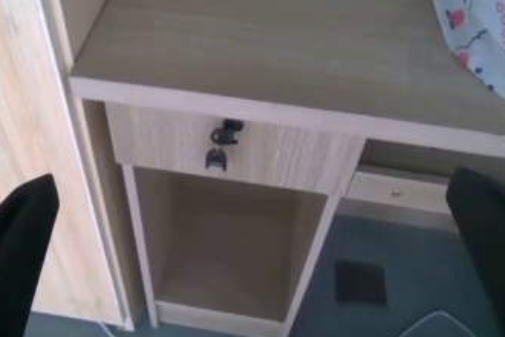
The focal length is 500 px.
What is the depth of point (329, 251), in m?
1.250
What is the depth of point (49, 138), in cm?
61.7
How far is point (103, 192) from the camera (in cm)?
70.5
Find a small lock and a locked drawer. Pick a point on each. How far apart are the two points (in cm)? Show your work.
Small lock: at (215, 161), depth ~ 59.2 cm
Locked drawer: at (259, 153), depth ~ 60.0 cm
Difference in the image plane ~ 5.4 cm
Depth difference = 60.0 - 59.2 = 0.8 cm
Total distance = sqrt(difference in the image plane**2 + depth difference**2) = sqrt(5.4**2 + 0.8**2) = 5.5 cm
